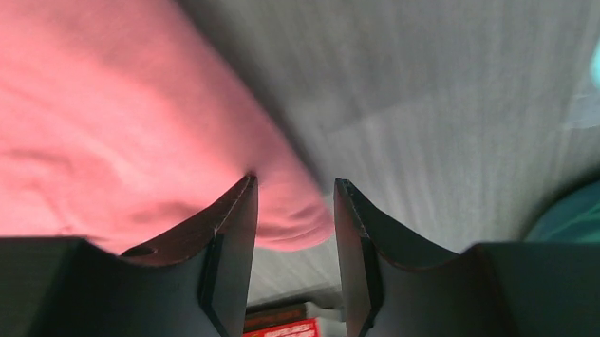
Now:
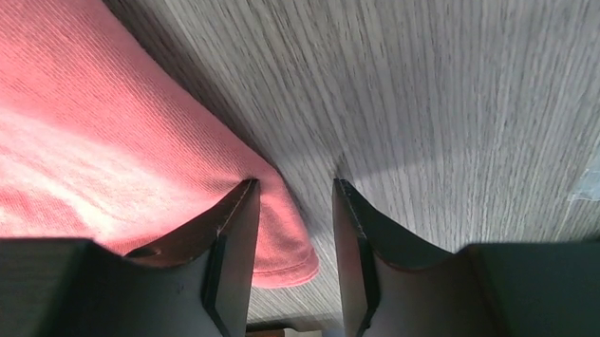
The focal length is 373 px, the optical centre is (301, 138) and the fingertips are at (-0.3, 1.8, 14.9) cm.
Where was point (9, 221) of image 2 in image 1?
[53, 180]
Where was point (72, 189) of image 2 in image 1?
[110, 146]
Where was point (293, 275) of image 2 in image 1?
[312, 238]
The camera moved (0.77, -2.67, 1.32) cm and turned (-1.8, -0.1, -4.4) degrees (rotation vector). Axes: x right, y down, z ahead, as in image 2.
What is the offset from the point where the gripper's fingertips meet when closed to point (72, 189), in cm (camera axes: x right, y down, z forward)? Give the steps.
Same point in image 1: (110, 146)
Lens distortion: small
Corrected for the turn = (110, 146) rotated by (1.8, 0.1, 4.4) degrees = (111, 120)
Parallax in y = 120 − 189 = -69 px
Pixels from centre = 120 − 138 = -18 px
Depth = (focal length × move down − pixels from centre × move ahead) / parallax = (373 × (-2.67) − (-18) × 1.32) / (-69) = (-995.91 − (-23.76)) / (-69) = -972.15 / (-69) = 14.1 cm
Right of the camera ≈ -8.8 cm
Down from the camera ≈ 2.0 cm
Offset = (right, down, depth) − fingertips = (-8.8, 2.0, 14.1) − (-0.3, 1.8, 14.9) = (-8.5, 0.2, -0.8) cm
Is that point where the fingertips would close? no
